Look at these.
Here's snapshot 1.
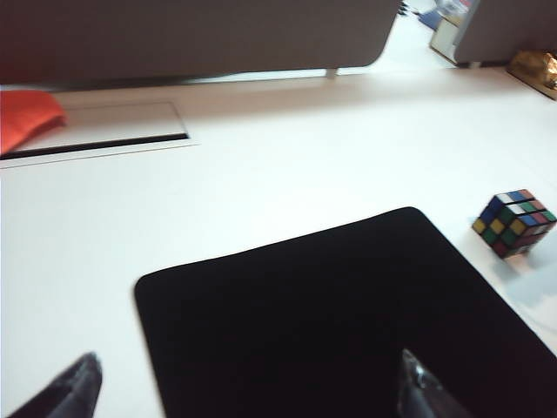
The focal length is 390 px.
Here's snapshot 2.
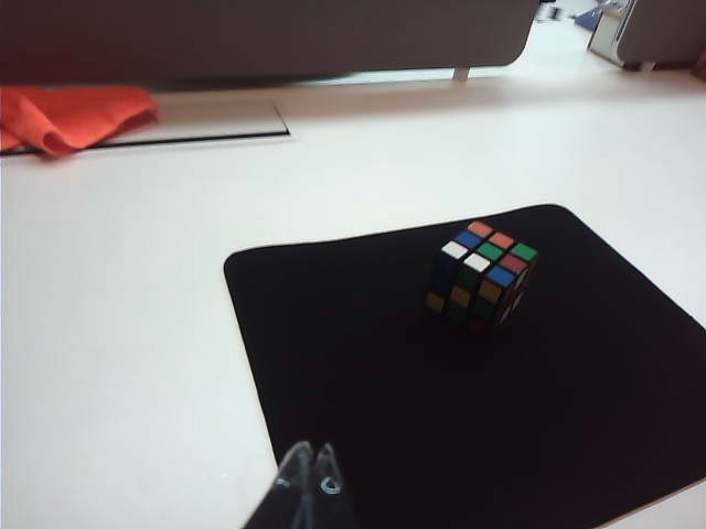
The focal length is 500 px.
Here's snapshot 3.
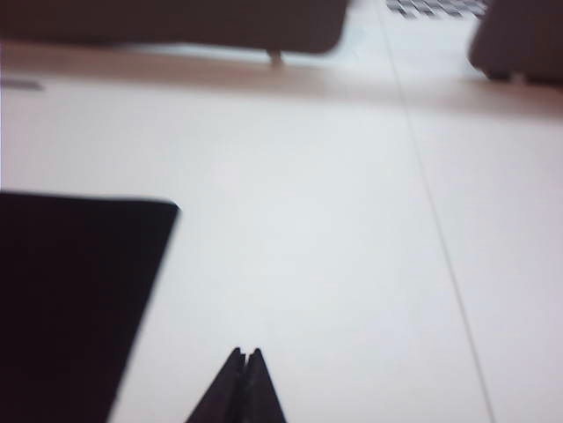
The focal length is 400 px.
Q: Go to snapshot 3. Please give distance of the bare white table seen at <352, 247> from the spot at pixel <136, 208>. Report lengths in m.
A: 0.222 m
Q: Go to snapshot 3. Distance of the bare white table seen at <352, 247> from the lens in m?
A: 0.397 m
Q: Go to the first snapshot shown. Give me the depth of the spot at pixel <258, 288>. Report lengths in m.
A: 0.390 m
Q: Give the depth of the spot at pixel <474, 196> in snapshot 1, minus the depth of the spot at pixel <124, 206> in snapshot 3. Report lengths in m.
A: 0.164 m
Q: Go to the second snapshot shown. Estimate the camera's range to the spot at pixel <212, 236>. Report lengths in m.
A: 0.447 m
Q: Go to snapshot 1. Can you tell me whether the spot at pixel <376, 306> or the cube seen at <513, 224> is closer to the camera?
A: the spot at pixel <376, 306>
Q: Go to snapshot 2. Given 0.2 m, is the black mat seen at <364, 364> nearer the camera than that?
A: no
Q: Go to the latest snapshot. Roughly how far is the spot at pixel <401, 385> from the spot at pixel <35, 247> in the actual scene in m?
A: 0.336 m
